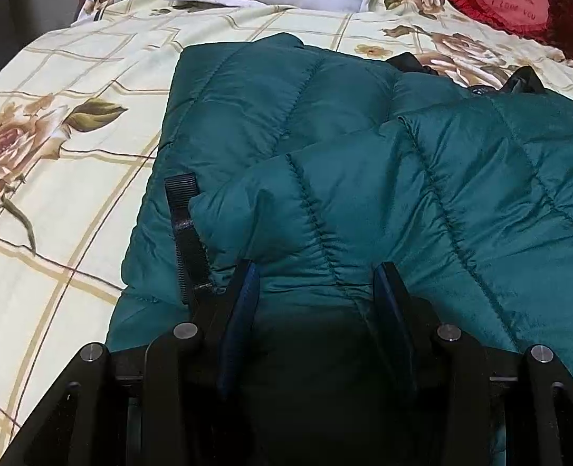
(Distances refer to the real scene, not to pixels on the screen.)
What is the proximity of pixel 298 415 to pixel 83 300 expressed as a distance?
124 millimetres

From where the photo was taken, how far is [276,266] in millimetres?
117

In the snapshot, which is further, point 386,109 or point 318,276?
point 386,109

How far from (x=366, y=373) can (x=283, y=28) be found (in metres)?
0.429

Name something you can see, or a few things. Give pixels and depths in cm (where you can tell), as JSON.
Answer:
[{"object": "black strap", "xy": [184, 235], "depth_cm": 11.3}, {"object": "cream floral checked cover", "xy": [29, 166]}]

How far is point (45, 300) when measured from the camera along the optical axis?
5.62 inches

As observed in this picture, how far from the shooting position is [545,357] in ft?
0.195

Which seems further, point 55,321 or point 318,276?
point 55,321

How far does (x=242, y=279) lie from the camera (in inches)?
4.00

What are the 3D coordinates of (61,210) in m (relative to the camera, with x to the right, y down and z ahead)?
(-0.153, -0.010, 0.182)

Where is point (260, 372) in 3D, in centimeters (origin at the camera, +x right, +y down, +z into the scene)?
(-0.9, 4.6, 10.0)

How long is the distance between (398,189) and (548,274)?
7.4 cm

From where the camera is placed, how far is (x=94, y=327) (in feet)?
0.447

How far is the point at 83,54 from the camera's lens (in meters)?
0.347

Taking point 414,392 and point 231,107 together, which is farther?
point 231,107

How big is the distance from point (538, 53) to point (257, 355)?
0.753 meters

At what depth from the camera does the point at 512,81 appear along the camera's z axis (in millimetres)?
240

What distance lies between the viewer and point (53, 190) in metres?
0.193
